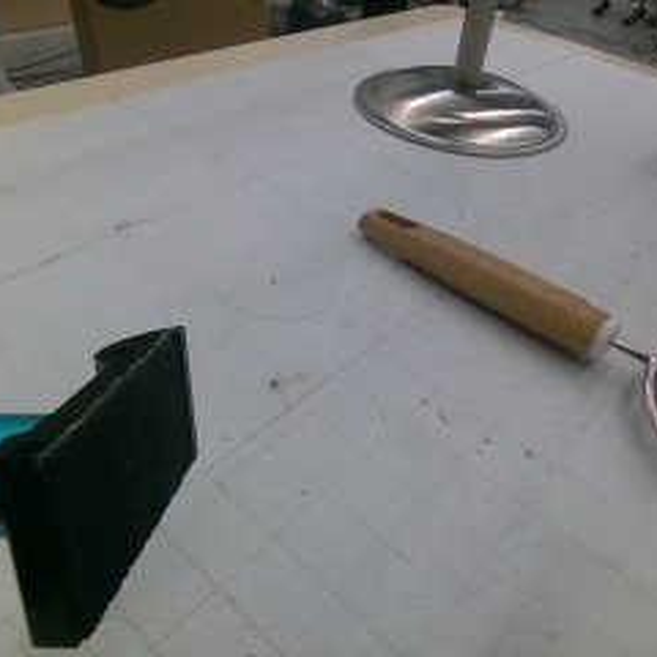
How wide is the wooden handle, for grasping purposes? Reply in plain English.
Best guess: 2 cm.
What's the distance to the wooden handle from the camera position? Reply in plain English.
Approximately 24 cm.
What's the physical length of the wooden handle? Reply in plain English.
Estimated 12 cm.
